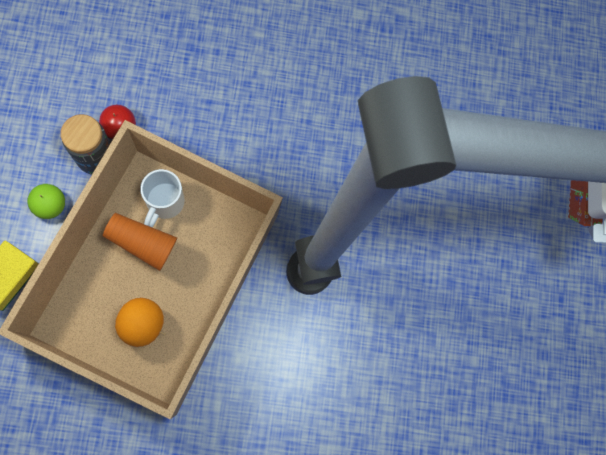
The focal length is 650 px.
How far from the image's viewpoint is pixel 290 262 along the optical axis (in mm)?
1164

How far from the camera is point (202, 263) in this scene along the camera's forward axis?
3.863 ft

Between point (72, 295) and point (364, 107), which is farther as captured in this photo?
point (72, 295)

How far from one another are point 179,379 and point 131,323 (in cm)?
14.3

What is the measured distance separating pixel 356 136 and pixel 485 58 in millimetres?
327

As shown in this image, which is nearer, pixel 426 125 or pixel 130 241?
pixel 426 125

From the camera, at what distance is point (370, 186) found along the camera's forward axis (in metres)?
0.589

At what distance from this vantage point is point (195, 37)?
1.280 m

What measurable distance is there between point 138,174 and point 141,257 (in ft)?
0.615

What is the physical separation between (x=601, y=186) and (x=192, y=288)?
0.688 metres

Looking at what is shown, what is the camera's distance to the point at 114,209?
3.880ft

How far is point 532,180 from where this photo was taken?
128.7 cm

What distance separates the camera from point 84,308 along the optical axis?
3.733 ft

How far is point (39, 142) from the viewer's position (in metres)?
1.199

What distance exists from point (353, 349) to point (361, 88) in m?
0.512

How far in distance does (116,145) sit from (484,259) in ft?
2.321

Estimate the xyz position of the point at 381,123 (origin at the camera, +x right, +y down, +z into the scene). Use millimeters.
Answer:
(60, -80, 499)

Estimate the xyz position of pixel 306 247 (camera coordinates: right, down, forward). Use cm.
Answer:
(0.5, 3.2, 104.6)

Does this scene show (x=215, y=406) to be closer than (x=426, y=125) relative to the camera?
No

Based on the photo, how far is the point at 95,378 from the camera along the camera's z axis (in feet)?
3.288

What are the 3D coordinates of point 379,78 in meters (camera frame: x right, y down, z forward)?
(0.153, -0.299, 1.302)
